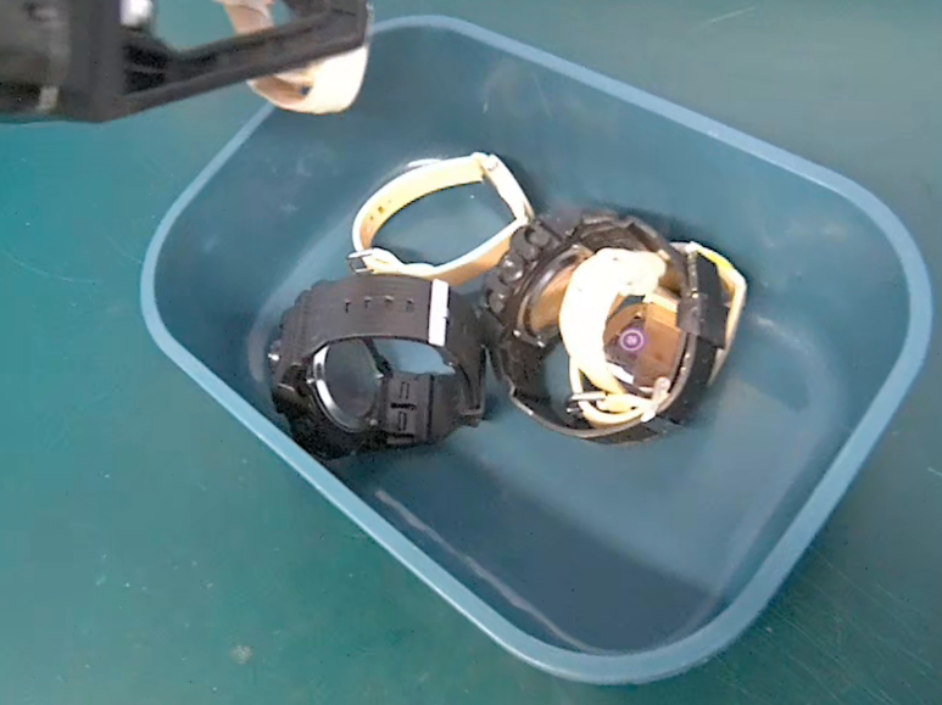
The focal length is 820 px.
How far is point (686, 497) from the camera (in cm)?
28.5
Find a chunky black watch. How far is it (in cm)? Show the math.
Location: (379, 407)
Opposite edges: (268, 377), (486, 345)
Size in pixels = sqrt((486 - 268)^2 + (377 - 345)^2) = 220 px
Actual size: about 7.8 cm
Depth = focal length * actual size / size in pixels = 820 * 7.8 / 220 = 29.1 cm
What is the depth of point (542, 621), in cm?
28.0
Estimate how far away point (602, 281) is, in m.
0.25
